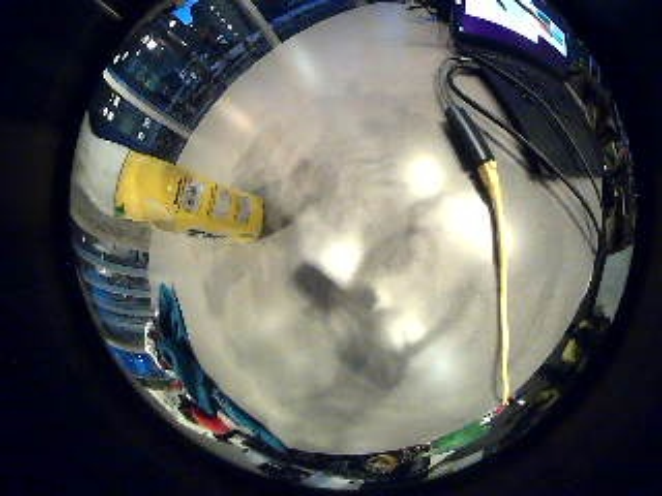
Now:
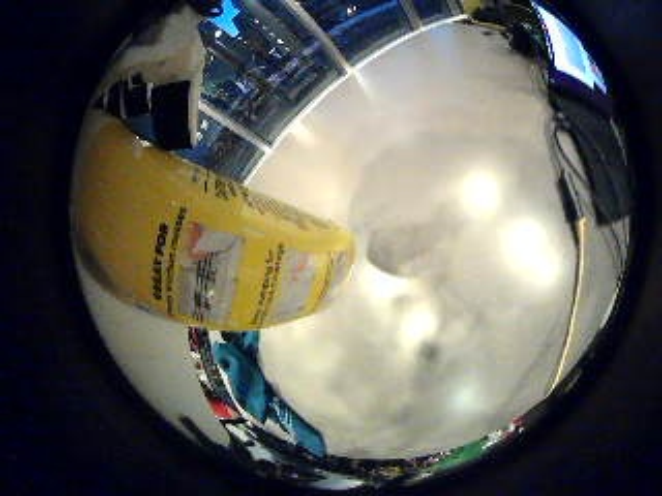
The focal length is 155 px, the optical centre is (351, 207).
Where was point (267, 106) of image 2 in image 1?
[206, 96]
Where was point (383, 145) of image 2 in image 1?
[259, 119]
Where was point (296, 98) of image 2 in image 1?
[230, 82]
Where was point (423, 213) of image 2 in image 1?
[269, 180]
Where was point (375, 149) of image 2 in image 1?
[252, 125]
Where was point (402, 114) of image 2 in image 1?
[284, 87]
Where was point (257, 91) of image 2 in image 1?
[199, 81]
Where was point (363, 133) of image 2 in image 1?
[249, 111]
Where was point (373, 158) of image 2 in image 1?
[248, 133]
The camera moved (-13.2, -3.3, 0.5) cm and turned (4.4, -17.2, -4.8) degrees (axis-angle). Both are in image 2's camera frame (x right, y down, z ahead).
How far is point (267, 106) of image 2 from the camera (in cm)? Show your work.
Same point in image 1: (206, 96)
Lens distortion: too large to triangulate
Depth by eye ≈ 163.9 cm
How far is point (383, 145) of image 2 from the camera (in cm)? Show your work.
Same point in image 1: (259, 119)
Lens distortion: too large to triangulate
Depth by eye ≈ 26.5 cm
